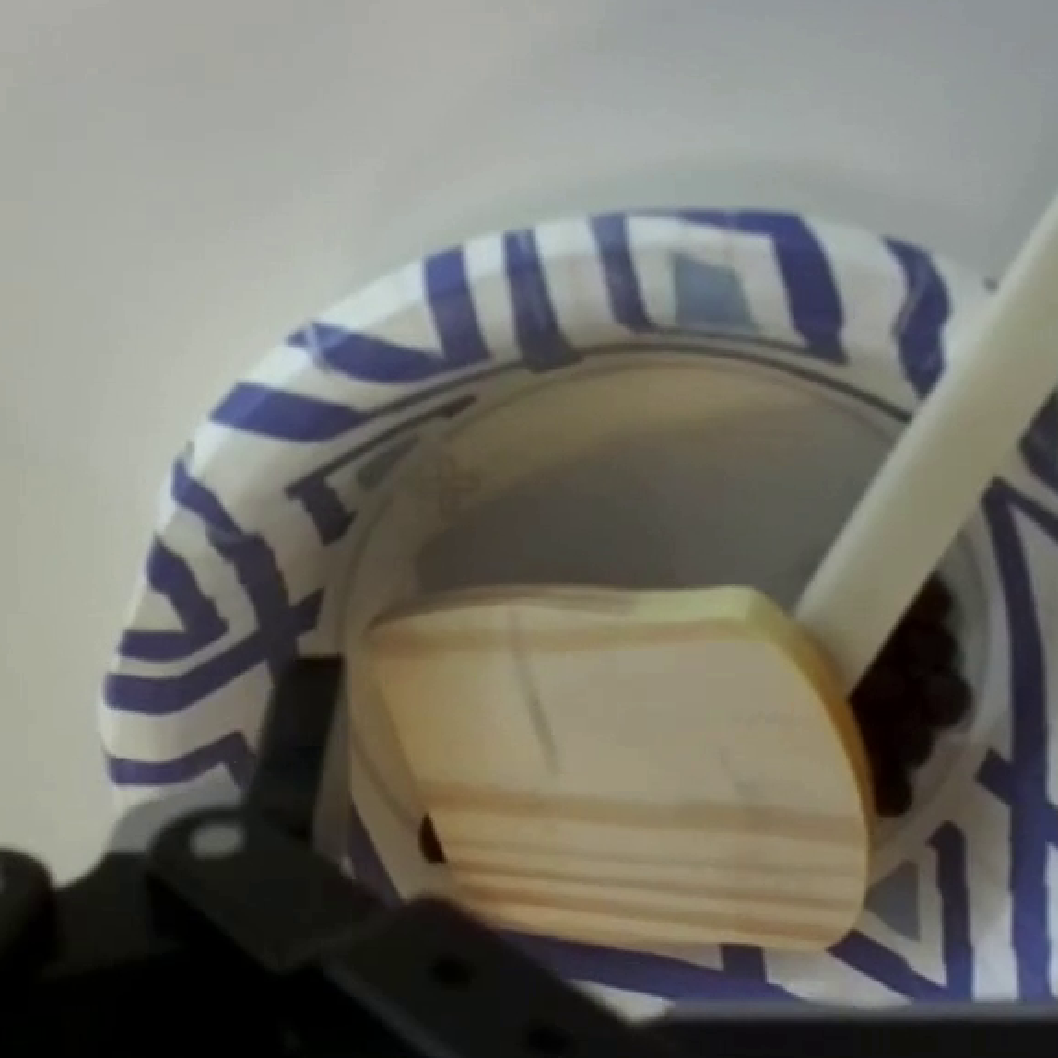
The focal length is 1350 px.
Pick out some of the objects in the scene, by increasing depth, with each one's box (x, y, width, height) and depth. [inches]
- wooden block: [354, 588, 514, 359], 7.6 in
- dark brown bean: [922, 671, 49, 57], 8.1 in

